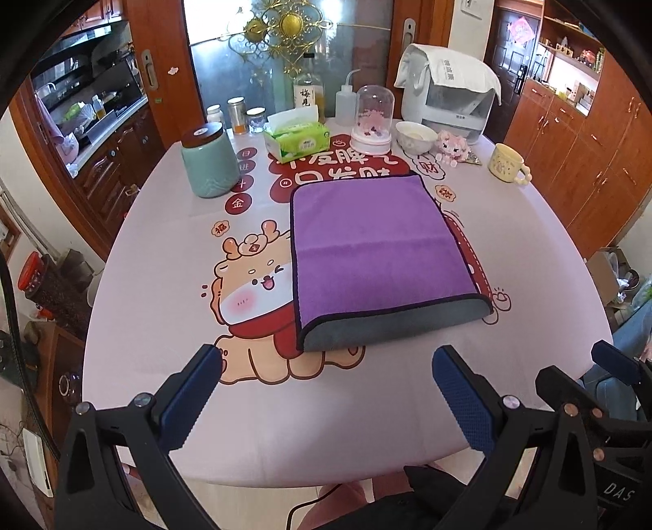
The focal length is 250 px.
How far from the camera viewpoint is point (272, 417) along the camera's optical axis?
26.7cm

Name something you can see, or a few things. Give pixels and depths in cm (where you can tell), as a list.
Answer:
- tissue box (296,139): 49.6 cm
- table (367,428): 26.1 cm
- glass dome (373,118)
- towel (375,249): 39.5 cm
- bowl (416,137): 55.4 cm
- pink toy (450,147): 52.0 cm

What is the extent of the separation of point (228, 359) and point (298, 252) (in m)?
0.19

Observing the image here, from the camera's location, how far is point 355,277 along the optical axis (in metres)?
0.37

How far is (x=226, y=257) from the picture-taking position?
1.284 feet

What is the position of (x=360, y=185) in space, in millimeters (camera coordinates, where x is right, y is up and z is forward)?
(74, 184, 482)

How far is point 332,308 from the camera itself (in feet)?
1.11

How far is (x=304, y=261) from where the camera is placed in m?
0.38

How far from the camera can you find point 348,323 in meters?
0.32

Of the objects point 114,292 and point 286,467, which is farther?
point 114,292

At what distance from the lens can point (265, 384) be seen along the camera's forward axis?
0.29 metres

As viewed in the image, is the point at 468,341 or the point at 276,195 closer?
the point at 468,341

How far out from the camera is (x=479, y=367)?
0.29 metres

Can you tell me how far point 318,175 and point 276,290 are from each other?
0.29 metres

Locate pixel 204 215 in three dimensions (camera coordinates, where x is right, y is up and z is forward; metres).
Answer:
(-0.236, 0.119, 0.446)

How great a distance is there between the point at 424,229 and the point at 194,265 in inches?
15.98

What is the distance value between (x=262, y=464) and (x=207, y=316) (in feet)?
0.72
